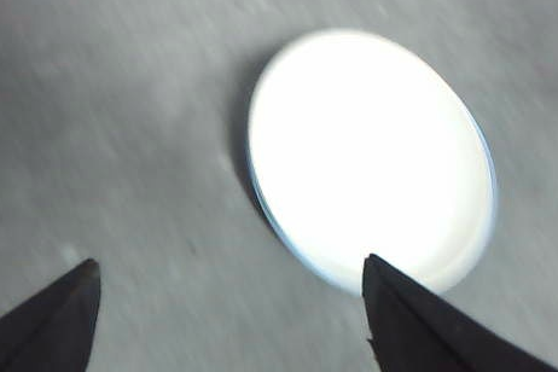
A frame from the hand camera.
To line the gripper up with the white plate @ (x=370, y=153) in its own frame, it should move 107 millimetres right and 91 millimetres down.
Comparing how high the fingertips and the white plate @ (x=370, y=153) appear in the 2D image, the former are lower.
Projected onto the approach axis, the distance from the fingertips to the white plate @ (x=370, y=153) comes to 299 millimetres.
